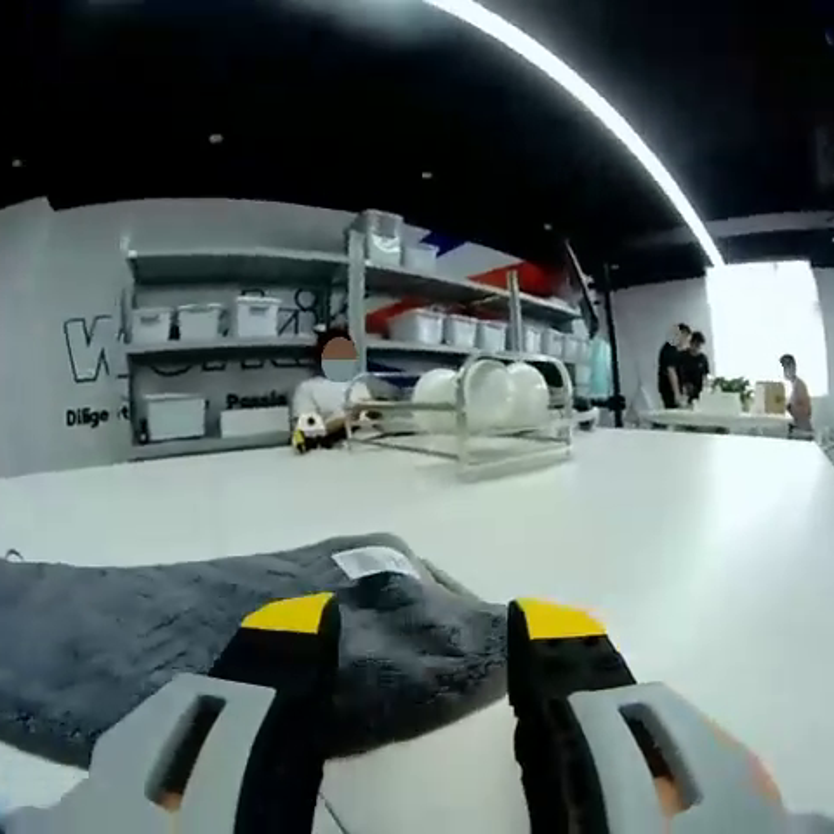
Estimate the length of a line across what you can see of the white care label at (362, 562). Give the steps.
Actual size ≈ 4.1 cm
Opposite edges: (336, 562), (409, 562)
Size in the image = 409 − 336 = 73 px
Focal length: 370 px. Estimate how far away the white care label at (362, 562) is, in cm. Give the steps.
Distance = focal length × actual size ÷ size in the image = 370 × 4.1 ÷ 73 = 20.8 cm
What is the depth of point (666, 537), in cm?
23.7
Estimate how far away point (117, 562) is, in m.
0.216
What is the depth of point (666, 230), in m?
3.303
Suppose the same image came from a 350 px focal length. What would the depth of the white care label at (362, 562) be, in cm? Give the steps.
Distance = focal length × actual size ÷ size in the image = 350 × 4.1 ÷ 73 = 19.7 cm
